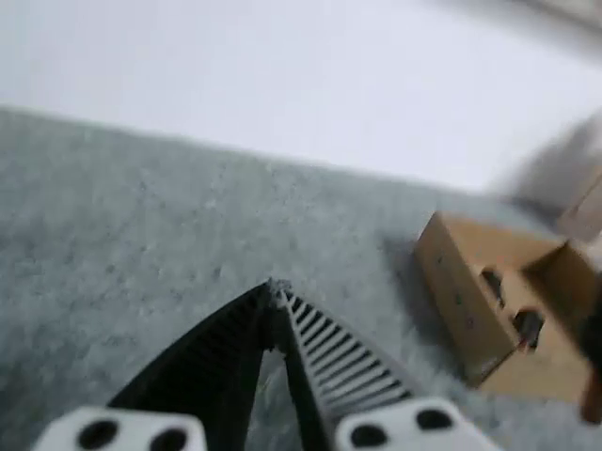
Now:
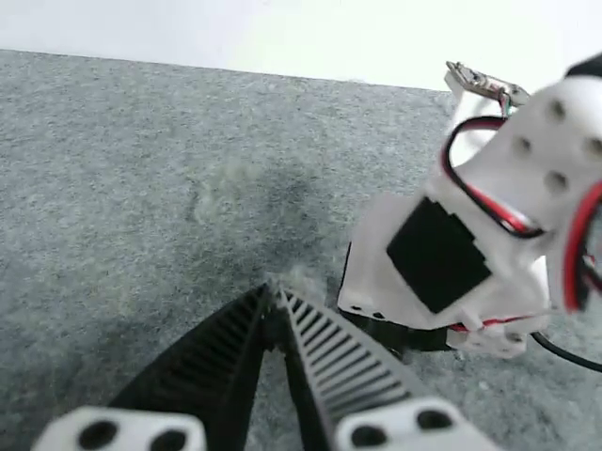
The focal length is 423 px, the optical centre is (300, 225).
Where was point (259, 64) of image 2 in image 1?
[75, 110]
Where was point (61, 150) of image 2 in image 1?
out of view
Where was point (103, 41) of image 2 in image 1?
out of view
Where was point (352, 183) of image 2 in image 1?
[169, 236]
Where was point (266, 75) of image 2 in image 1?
[83, 122]
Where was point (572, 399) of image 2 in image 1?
hidden
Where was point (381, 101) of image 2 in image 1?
[206, 158]
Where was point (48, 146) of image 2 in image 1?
out of view
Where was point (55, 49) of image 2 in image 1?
out of view
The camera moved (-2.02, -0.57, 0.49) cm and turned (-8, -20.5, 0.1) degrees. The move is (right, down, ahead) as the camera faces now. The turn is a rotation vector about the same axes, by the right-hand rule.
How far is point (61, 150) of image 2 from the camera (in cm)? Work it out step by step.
Match in image 1: out of view, so can't triangulate
Depth by eye ~ 33.0 cm
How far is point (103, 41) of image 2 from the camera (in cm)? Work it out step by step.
Match in image 1: out of view, so can't triangulate
Depth by eye ~ 43.0 cm
